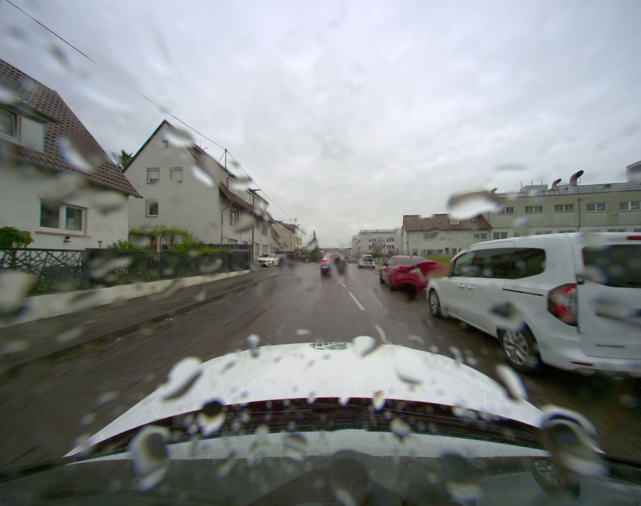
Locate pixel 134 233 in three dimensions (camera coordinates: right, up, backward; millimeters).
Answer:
(-12792, 1232, -16117)

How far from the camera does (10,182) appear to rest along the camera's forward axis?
778 centimetres

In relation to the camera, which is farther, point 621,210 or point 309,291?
point 621,210

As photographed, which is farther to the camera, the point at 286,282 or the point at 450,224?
the point at 450,224

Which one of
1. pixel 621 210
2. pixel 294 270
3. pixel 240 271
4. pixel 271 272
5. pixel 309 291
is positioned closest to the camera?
pixel 309 291

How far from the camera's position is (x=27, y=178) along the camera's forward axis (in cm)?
823

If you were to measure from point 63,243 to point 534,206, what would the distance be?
62.3 meters

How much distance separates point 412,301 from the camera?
350 inches

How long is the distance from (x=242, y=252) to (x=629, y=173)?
256 feet

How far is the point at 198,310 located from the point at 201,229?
50.0ft

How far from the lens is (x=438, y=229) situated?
4992cm

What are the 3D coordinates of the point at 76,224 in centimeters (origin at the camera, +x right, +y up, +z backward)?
(-1052, 113, -1015)

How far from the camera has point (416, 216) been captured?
182ft

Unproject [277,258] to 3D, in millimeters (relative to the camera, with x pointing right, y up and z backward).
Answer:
(-5456, -820, -27413)

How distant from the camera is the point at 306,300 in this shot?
7.77 metres

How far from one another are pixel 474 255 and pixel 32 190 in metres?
13.7

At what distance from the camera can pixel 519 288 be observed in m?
3.16

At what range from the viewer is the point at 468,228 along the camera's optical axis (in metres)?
48.5

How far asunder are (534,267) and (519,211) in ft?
184

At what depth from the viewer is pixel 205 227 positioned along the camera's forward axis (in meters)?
20.2

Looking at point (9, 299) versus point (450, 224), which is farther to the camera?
point (450, 224)

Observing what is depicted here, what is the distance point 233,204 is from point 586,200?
59769mm

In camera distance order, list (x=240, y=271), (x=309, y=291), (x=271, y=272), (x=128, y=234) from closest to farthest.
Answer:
(x=309, y=291) < (x=128, y=234) < (x=240, y=271) < (x=271, y=272)
